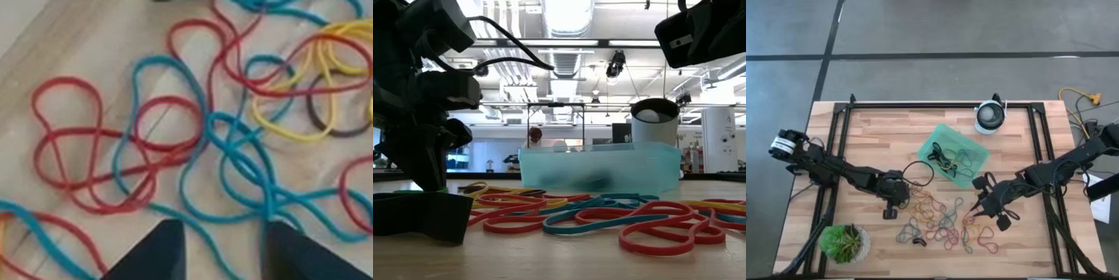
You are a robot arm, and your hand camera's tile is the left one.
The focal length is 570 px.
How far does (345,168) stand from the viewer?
0.269 metres

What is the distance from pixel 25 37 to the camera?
288mm

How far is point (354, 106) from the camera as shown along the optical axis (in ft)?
0.950

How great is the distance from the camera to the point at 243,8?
317 mm

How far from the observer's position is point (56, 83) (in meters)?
0.276

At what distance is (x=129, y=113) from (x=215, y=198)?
0.058 m

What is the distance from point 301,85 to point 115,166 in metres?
0.106

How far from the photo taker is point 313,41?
0.308 m

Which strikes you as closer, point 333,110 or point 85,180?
point 85,180

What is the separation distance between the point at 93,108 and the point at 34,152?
35mm

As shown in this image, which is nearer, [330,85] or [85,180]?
[85,180]

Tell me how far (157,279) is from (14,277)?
164 mm

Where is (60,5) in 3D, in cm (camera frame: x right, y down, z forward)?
(-6.6, -7.0, 30.2)

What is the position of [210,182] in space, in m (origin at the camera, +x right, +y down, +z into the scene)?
(0.011, 0.019, 0.258)

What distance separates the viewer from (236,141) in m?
0.268

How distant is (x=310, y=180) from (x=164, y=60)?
0.093 m

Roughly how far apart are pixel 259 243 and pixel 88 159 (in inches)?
3.30

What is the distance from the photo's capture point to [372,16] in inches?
12.78

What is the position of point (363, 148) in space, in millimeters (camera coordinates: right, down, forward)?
(85, 4, 278)

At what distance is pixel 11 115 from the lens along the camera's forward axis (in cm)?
26.4
